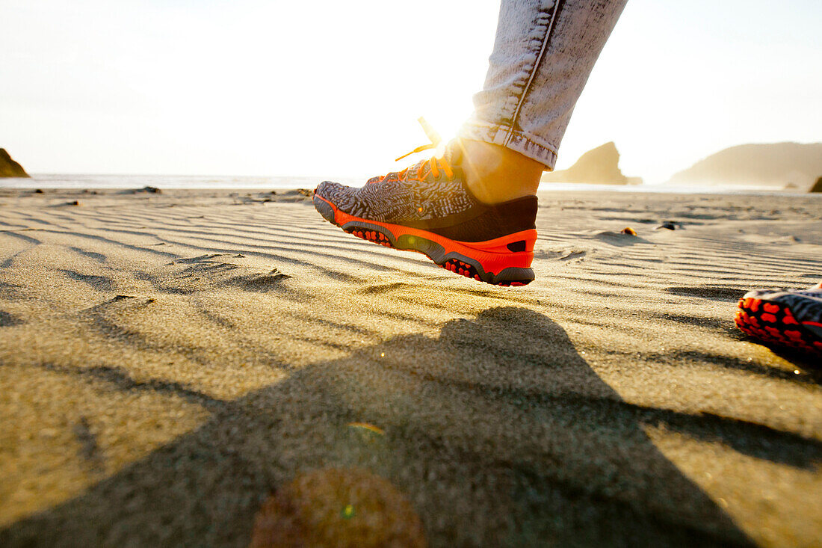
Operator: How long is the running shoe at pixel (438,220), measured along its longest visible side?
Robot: About 10.6 inches.
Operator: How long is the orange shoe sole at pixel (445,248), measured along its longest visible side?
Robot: About 10.3 inches.
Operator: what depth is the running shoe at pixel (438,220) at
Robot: Around 22.6 inches.
